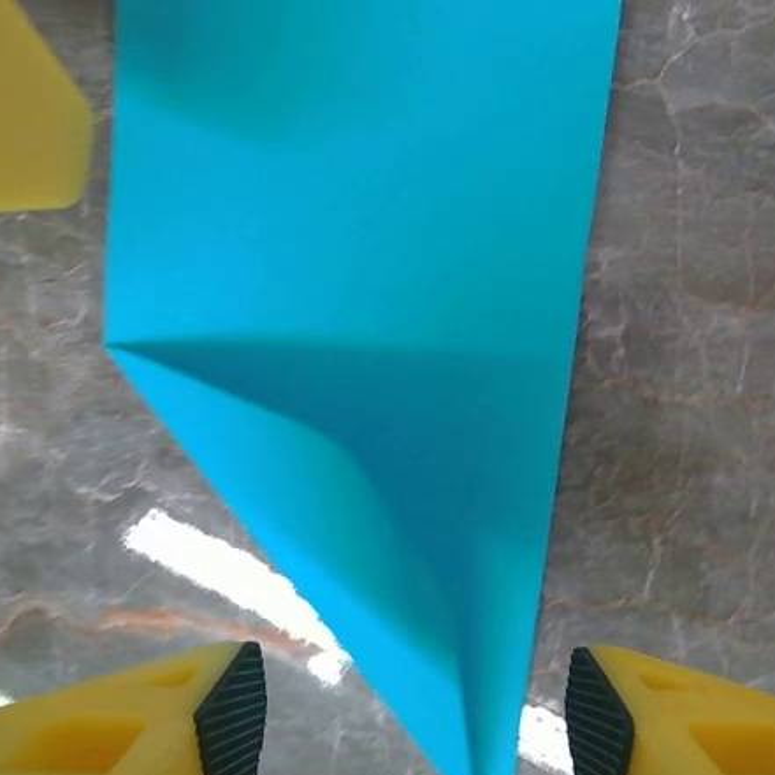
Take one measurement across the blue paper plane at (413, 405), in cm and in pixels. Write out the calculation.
Real size ≈ 8.8 cm
Opposite edges: (143, 397), (565, 411)
Size in the image = √((565 − 143)² + (411 − 397)²) = 422 px
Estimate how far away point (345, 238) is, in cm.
13.2
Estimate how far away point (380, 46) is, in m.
0.127
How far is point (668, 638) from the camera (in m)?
0.129
